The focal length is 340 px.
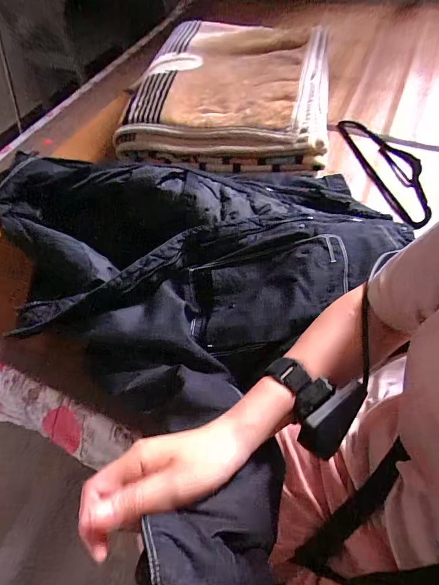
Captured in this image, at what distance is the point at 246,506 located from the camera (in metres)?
0.253

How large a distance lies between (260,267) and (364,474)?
0.329 metres

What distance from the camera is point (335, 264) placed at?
1.833ft

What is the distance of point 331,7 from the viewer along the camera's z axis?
1.028m

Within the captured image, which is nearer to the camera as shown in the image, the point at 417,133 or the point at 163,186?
the point at 163,186

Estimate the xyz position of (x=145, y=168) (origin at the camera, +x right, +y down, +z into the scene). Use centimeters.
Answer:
(-13.7, -22.8, 62.4)

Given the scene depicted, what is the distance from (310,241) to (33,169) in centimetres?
51.3

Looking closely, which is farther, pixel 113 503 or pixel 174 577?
pixel 113 503

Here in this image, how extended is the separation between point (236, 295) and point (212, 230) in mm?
124

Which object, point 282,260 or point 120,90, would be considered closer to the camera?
point 282,260

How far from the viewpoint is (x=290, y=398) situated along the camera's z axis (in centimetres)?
29.0

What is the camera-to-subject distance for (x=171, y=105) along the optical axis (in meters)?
0.802

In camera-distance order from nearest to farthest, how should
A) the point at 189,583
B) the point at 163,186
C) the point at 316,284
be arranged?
the point at 189,583 < the point at 316,284 < the point at 163,186

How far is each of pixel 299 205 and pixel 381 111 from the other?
0.553 metres

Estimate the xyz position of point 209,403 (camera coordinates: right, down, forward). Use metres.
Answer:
(-0.014, 0.155, 0.474)

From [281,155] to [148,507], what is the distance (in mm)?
742

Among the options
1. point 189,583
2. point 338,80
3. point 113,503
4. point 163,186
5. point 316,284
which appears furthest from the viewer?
point 338,80

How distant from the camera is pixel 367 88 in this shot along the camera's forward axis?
976 millimetres

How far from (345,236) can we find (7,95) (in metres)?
1.854

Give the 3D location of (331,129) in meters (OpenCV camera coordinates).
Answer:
(0.297, -0.431, 0.896)

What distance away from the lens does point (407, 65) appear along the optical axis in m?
1.013

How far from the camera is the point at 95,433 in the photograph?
53.2 cm

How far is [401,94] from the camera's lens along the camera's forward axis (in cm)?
100.2
